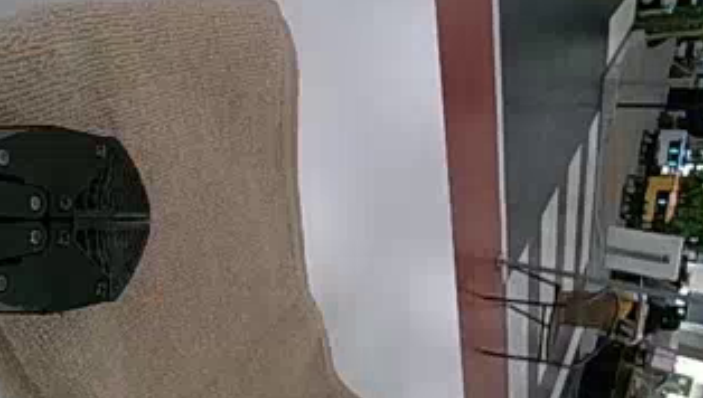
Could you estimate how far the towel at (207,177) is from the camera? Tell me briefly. The distance between the lens and the towel at (207,177) is 250 mm.
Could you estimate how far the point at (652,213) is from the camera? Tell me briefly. The distance between the lens and the point at (652,213) is 8455 mm.
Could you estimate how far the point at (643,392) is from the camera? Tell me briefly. The distance between the lens and the point at (643,392) is 7872 mm.
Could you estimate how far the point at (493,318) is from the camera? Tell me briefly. The distance between the lens and the point at (493,318) is 3741 mm.
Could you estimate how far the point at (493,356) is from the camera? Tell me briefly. The distance between the lens and the point at (493,356) is 3769 mm.
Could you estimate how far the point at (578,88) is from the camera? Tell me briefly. The distance between the lens and the point at (578,88) is 5141 mm.
